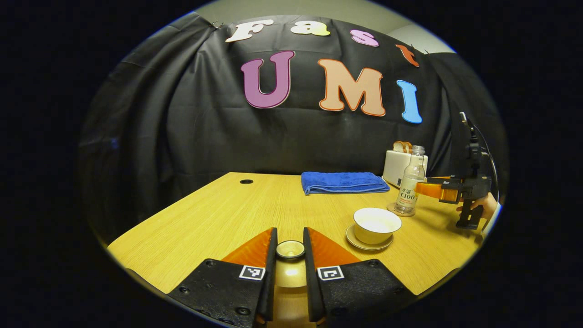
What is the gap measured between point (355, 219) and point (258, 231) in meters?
0.180

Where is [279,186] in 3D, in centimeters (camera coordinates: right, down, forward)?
(-4.4, 7.4, 52.5)

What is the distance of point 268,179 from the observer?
1.998ft

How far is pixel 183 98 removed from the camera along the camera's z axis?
45.7 centimetres

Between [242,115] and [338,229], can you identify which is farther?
[242,115]

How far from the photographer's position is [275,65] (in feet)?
1.646

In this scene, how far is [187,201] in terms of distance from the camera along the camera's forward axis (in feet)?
1.097

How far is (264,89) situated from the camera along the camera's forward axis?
0.548m

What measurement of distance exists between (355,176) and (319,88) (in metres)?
0.459

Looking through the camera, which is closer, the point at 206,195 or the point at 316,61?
the point at 206,195

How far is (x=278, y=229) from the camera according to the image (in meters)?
0.265

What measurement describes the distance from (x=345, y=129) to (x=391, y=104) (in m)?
0.315

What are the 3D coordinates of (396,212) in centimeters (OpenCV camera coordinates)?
(27.6, 12.9, 29.2)

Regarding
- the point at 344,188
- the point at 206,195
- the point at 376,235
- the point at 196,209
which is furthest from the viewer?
the point at 344,188

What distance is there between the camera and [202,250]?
17.0cm

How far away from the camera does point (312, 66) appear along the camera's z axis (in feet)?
1.665

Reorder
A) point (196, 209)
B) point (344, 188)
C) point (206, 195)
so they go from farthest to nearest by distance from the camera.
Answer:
point (344, 188)
point (206, 195)
point (196, 209)

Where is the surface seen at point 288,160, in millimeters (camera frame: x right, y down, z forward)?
(-15, -43, 650)

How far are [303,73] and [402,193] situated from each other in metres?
0.644

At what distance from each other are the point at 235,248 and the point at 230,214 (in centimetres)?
12.7

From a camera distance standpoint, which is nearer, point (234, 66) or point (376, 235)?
point (376, 235)

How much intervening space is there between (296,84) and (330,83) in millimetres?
153

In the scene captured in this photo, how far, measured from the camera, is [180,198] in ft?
1.826
